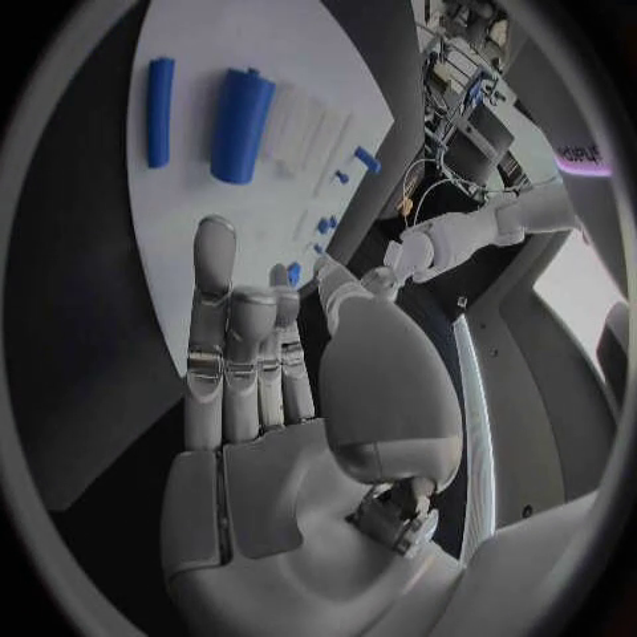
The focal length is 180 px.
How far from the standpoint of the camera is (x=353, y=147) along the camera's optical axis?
0.731ft

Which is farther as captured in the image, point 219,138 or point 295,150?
point 295,150

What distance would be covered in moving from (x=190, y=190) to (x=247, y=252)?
109 millimetres

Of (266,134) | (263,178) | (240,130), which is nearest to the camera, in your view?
(240,130)

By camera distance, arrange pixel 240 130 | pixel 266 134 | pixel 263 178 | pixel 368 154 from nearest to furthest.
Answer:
pixel 240 130 < pixel 266 134 < pixel 263 178 < pixel 368 154

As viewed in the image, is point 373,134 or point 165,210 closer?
point 165,210

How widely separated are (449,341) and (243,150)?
9.881ft

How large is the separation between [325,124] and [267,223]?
0.117m

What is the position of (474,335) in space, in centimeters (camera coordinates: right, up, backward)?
(243.5, -20.3, -204.7)

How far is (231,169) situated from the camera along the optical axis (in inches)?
3.67

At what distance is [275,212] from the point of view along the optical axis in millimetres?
203

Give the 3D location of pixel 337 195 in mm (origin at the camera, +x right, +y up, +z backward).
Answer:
(46, 181, -299)

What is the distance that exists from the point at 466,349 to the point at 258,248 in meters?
3.068

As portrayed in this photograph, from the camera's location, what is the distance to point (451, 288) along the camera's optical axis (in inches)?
99.92

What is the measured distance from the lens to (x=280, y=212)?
21.1 cm

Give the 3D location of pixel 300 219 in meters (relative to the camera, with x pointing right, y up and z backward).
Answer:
(-0.019, 0.121, -0.258)

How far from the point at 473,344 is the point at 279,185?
3.029 meters

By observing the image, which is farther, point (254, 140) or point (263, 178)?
point (263, 178)

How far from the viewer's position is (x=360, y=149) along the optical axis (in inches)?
8.80

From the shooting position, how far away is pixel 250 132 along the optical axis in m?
0.082

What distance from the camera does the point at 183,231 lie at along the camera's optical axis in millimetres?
119

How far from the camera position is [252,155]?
0.096 meters

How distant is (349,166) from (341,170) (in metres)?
0.024
